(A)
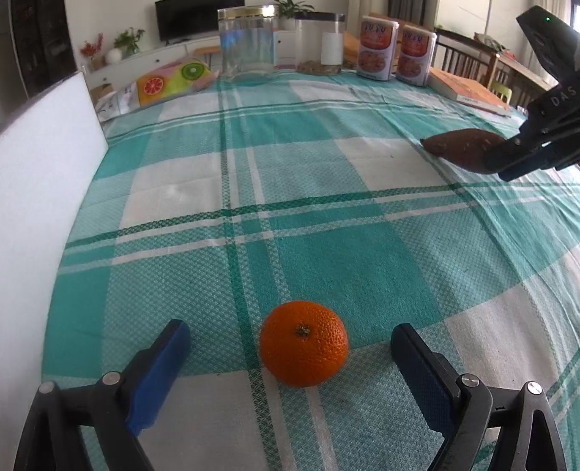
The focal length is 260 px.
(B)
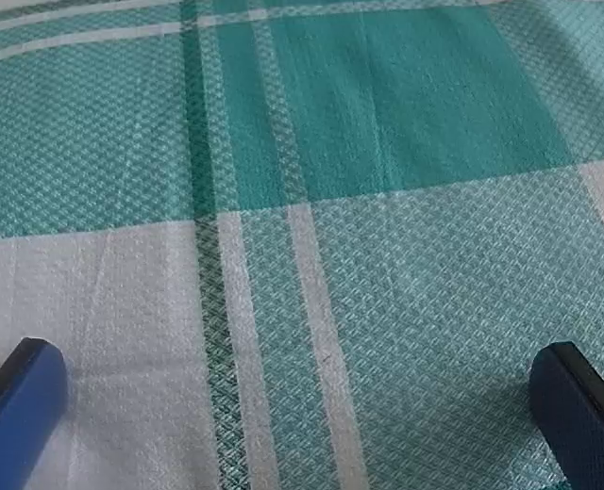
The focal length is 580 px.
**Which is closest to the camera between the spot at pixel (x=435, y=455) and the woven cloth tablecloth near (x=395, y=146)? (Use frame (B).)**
the spot at pixel (x=435, y=455)

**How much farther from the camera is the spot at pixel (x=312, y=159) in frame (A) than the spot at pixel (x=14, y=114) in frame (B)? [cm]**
4.8 cm

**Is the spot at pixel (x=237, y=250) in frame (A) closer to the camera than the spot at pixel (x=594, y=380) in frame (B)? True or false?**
false

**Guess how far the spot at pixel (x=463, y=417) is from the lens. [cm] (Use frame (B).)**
11.0 cm

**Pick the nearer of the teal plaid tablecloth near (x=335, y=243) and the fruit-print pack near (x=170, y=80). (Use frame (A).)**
the teal plaid tablecloth

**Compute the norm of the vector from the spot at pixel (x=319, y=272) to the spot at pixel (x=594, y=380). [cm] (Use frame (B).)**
6.2 cm

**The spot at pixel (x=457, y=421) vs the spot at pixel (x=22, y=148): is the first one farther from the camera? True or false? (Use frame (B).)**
false

